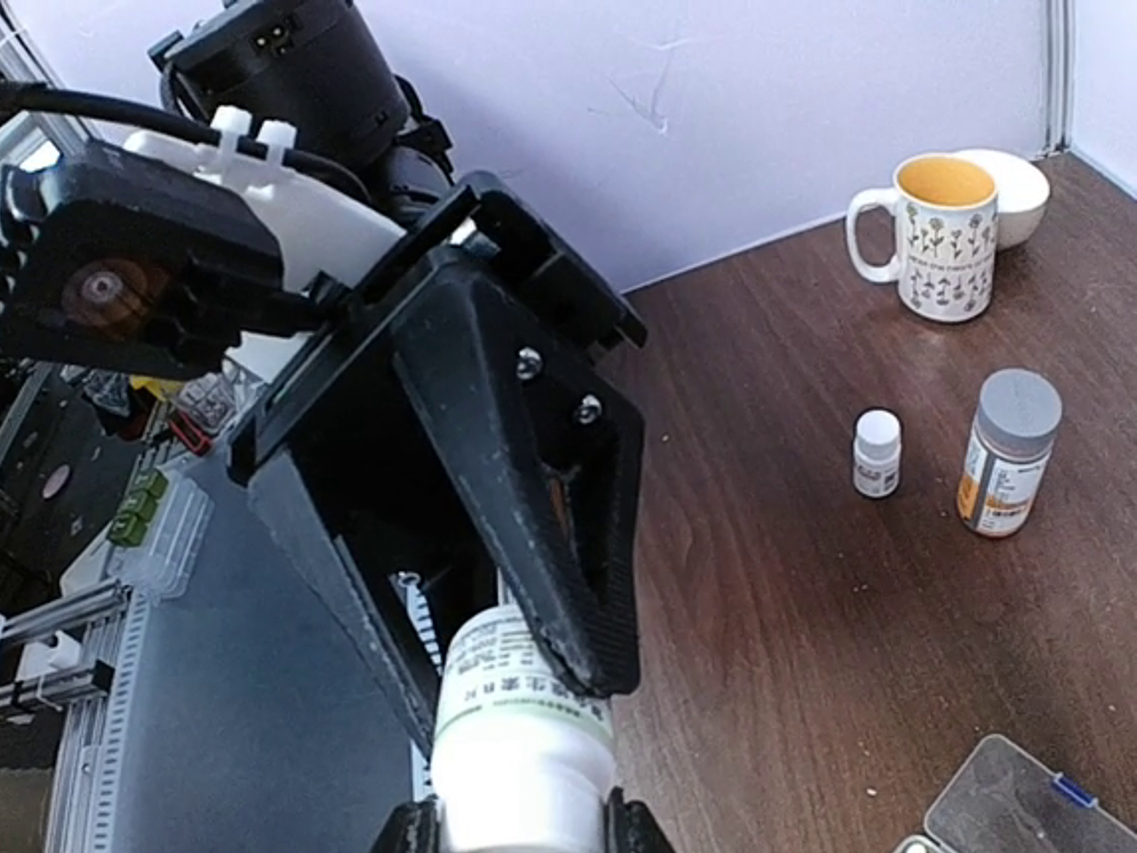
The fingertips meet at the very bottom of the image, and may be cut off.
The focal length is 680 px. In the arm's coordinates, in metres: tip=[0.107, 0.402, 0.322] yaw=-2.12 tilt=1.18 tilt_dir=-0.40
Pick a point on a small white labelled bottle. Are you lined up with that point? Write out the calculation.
Small white labelled bottle: at (522, 758)
Going straight down, the gripper lands at: (522, 831)
Error right in the image ≈ 0.004 m
Error up in the image ≈ 0.008 m
Image right, in the arm's axes = (cos(yaw), sin(yaw)) = (cos(-2.12), sin(-2.12)) = (-0.522, -0.853)
Image up, in the arm's axes = (-sin(yaw), cos(yaw)) = (0.853, -0.522)
Move = error right * image right + error up * image up = 0.004 * (-0.522, -0.853) + 0.008 * (0.853, -0.522) = (0.005, -0.008) m
New position = tip + move = (0.107, 0.402) + (0.005, -0.008) = (0.112, 0.394) m
Length of the move = sqrt(0.005^2 + (-0.008)^2) = 0.009 m
Lined up (within 0.02 m)? 0.009 < 0.02, so yes
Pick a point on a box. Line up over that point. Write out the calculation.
Box: at (1020, 842)
Going straight down, the gripper lands at: (522, 831)
Error right in the image ≈ 0.176 m
Error up in the image ≈ -0.001 m
Image right, in the arm's axes = (cos(yaw), sin(yaw)) = (cos(-2.12), sin(-2.12)) = (-0.522, -0.853)
Image up, in the arm's axes = (-sin(yaw), cos(yaw)) = (0.853, -0.522)
Move = error right * image right + error up * image up = 0.176 * (-0.522, -0.853) + (-0.001) * (0.853, -0.522) = (-0.093, -0.150) m
New position = tip + move = (0.107, 0.402) + (-0.093, -0.150) = (0.014, 0.252) m
Length of the move = sqrt((-0.093)^2 + (-0.150)^2) = 0.176 m
Lined up already (within 0.02 m)? 0.176 >= 0.02, so no
